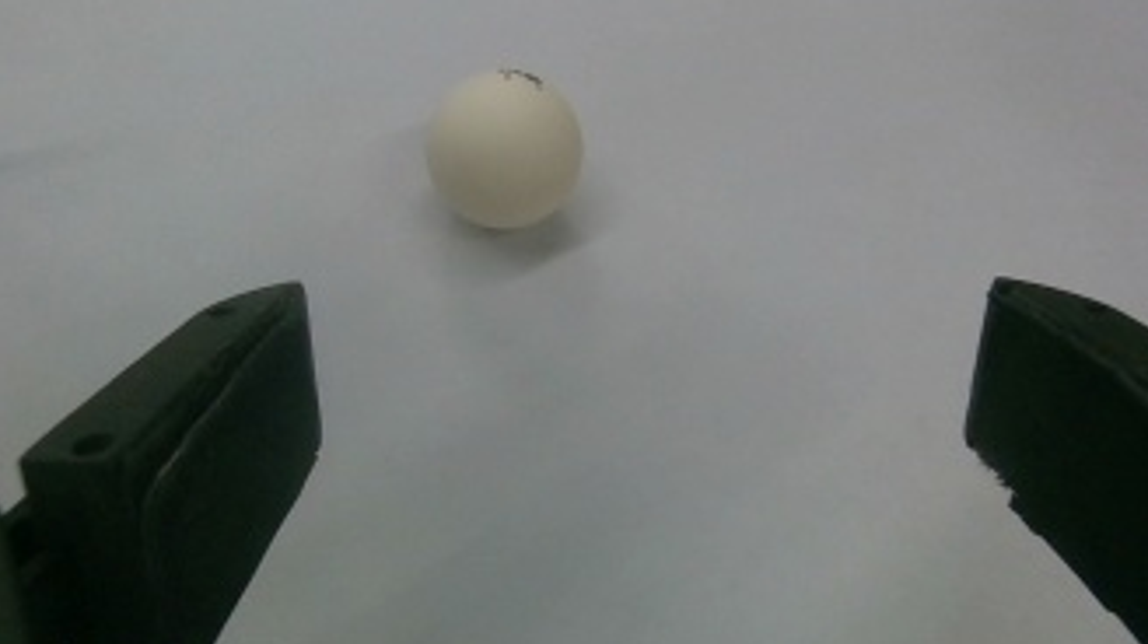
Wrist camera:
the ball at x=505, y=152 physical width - 3.7 centimetres
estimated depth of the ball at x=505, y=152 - 17.7 centimetres
